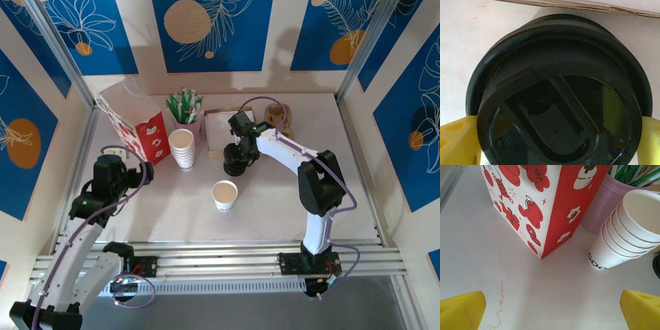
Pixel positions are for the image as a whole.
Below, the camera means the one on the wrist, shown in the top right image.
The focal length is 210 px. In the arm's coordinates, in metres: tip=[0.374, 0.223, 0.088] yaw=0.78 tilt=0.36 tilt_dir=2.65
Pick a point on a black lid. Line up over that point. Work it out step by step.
Black lid: pixel (559, 107)
Where the gripper would land: (560, 129)
Offset right in the image ≈ 0.000 m
Offset up in the image ≈ 0.011 m
Image right, in the arm's axes = (cos(yaw), sin(yaw)) = (cos(0.78), sin(0.78)) = (0.711, 0.703)
Image up, in the arm's axes = (-sin(yaw), cos(yaw)) = (-0.703, 0.711)
Move = offset right × image right + offset up × image up = 0.000 × (0.711, 0.703) + 0.011 × (-0.703, 0.711) = (-0.008, 0.008) m
Target = tip + move = (0.374, 0.223) + (-0.008, 0.008) = (0.366, 0.231) m
Distance to move = √((-0.008)² + 0.008²) = 0.011 m
Lined up to begin with (within 0.02 m)? 0.011 < 0.02, so yes
